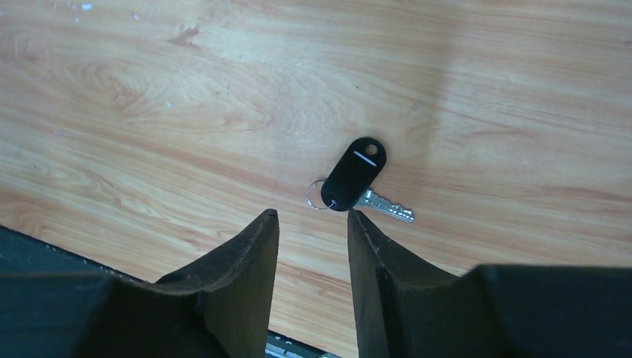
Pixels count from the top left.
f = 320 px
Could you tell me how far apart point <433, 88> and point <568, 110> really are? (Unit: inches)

2.3

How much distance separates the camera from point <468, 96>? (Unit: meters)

0.153

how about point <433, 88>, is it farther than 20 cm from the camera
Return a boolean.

false

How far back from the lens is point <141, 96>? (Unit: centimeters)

21.2

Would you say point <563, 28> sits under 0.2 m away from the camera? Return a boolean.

true

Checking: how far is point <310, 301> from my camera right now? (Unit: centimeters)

22.8

